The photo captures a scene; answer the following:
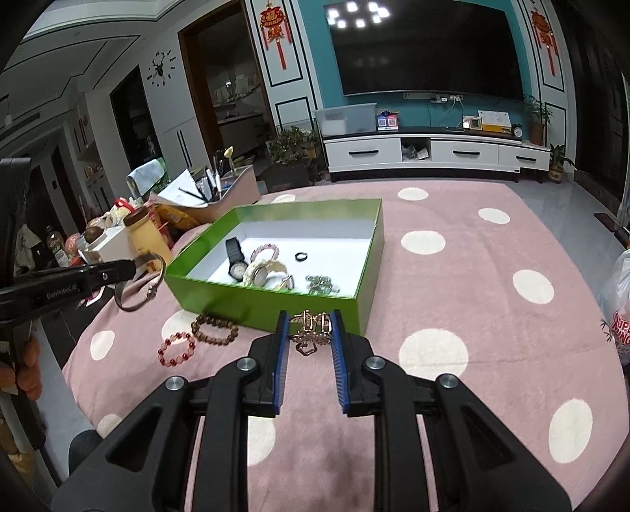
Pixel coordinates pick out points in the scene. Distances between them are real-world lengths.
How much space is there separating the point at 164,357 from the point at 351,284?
0.898 ft

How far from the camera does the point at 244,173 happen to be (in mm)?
601

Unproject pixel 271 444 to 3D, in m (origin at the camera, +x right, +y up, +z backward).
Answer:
(-0.035, -0.165, -0.163)

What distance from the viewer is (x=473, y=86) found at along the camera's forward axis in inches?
51.06

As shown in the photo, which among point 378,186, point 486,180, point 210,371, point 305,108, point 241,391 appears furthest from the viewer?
point 305,108

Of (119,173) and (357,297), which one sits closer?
(357,297)

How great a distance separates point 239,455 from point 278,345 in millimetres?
50

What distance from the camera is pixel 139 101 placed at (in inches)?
98.19

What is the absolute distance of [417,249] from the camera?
1.134 ft

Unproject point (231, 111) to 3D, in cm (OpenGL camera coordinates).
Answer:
(-140.5, 253.8, -355.4)

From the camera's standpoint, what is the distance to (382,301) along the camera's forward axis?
27.9 cm

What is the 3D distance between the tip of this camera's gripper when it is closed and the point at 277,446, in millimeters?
136

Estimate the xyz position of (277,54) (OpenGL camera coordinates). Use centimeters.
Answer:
(-31.1, 182.3, -162.0)

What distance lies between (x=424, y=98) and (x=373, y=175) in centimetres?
86.1

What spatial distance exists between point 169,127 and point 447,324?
3.327m

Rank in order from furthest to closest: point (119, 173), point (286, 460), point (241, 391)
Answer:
point (119, 173) > point (286, 460) > point (241, 391)

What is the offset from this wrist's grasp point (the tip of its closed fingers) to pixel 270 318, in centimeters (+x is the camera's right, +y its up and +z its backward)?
(-4.5, -3.0, -12.3)

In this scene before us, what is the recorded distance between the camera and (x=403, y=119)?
5.761 feet

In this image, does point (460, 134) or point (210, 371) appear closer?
point (210, 371)

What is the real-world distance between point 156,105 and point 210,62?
4.744ft

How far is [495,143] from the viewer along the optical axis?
1338 mm

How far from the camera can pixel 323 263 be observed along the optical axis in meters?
0.363

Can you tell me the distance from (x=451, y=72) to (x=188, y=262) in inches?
87.85

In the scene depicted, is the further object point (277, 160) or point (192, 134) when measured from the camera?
point (192, 134)

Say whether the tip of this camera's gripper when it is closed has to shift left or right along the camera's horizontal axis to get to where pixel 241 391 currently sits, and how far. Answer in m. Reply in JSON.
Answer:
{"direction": "left", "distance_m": 0.023}

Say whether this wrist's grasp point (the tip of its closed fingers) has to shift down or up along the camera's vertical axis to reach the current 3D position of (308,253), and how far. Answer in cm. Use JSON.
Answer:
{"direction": "up", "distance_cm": 4.0}

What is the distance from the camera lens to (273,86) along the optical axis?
1.835m
